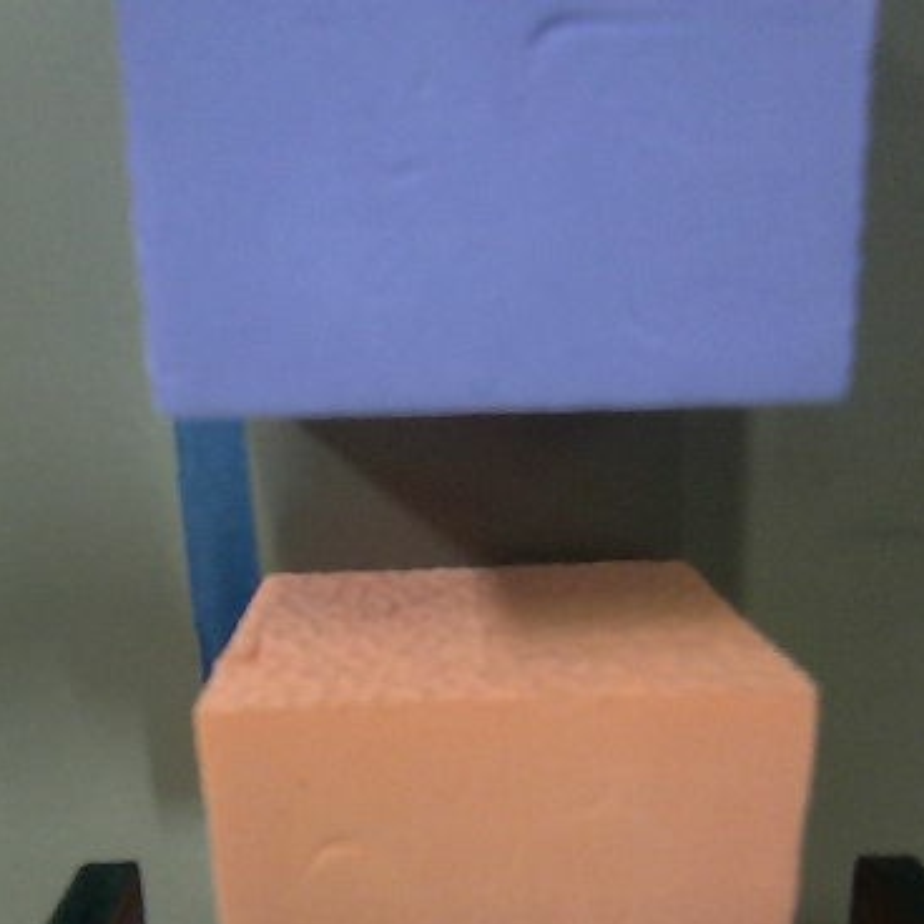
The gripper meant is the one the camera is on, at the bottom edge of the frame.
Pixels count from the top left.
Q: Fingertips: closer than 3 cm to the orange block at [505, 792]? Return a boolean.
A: False
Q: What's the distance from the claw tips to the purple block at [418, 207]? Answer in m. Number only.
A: 0.096
